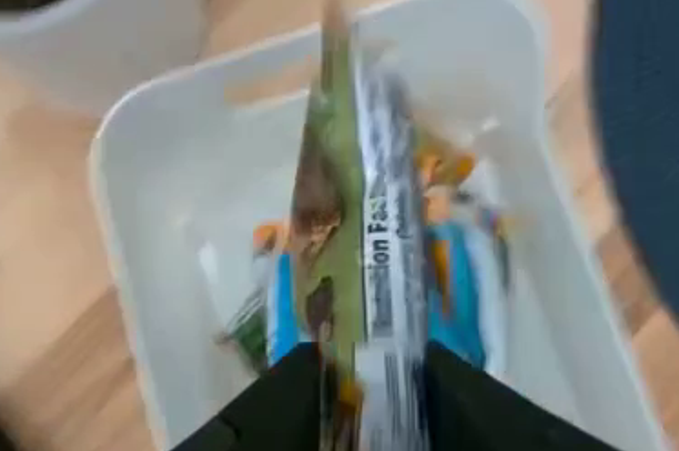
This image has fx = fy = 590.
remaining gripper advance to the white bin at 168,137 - 0.109 m.
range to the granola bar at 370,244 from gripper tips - 0.028 m.
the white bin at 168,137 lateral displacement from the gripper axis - 0.061 m left.
